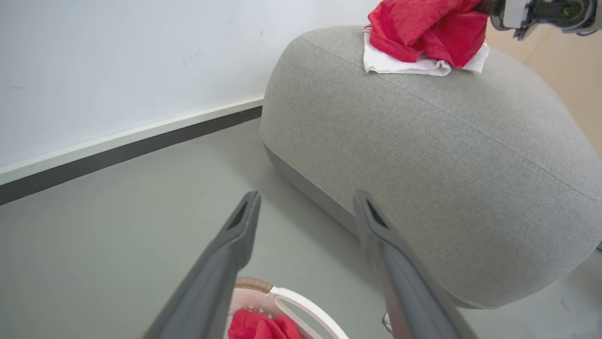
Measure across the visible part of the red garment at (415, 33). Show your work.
Real size ≈ 15.1 cm
Edges: (370, 33), (484, 33)
Apparent size = 484 - 370 = 114 px
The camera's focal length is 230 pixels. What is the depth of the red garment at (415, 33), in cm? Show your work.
Depth = focal length * real size / apparent size = 230 * 15.1 / 114 = 30.5 cm
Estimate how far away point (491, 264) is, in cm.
30.6
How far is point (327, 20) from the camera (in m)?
0.738
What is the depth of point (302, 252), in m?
0.466
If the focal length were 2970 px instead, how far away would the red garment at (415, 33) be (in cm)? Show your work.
Depth = focal length * real size / apparent size = 2970 * 15.1 / 114 = 393.4 cm
